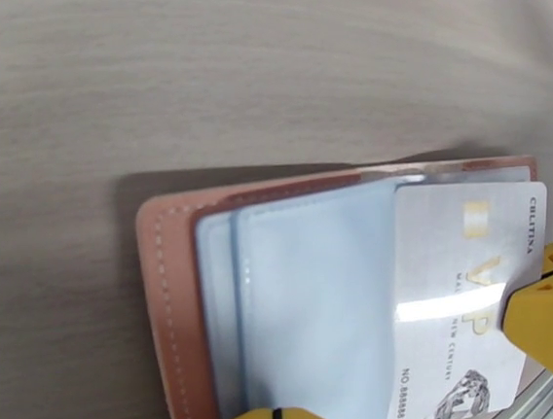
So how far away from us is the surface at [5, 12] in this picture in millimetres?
62 mm
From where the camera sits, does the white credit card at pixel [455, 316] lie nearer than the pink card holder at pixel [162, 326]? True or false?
false
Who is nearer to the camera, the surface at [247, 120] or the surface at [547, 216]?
the surface at [247, 120]
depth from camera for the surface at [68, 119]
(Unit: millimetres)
72 mm
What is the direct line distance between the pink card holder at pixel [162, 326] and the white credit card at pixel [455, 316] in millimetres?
85 mm
